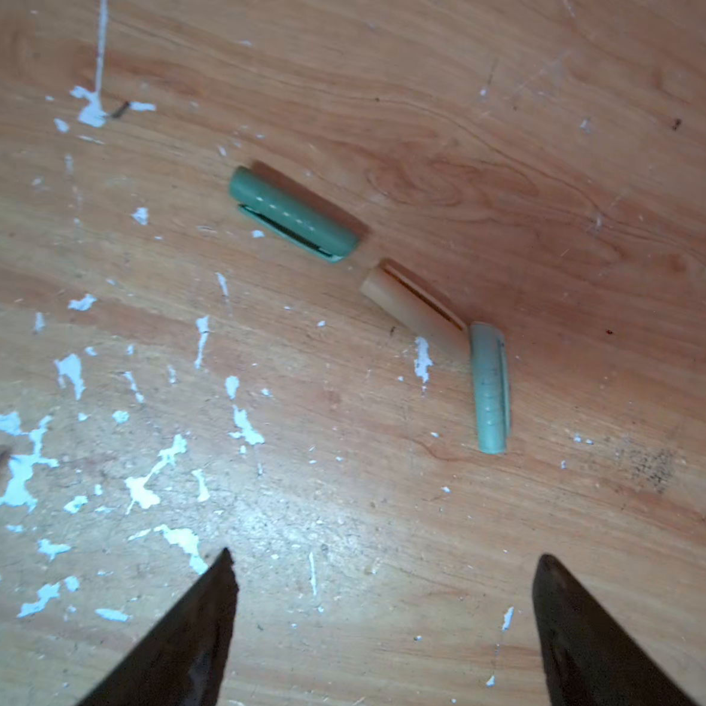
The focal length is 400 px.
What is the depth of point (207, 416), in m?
0.189
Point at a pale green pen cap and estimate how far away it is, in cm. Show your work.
Position in the image: (489, 342)
Edges: (485, 323), (497, 453)
Apparent span = √((497 − 485)² + (453 − 323)²) = 131 px
Actual span ≈ 5.9 cm
Distance from the camera = focal length × actual span ÷ apparent span = 400 × 5.9 ÷ 131 = 18.0 cm
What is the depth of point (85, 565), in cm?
18.9
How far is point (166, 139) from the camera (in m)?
0.177
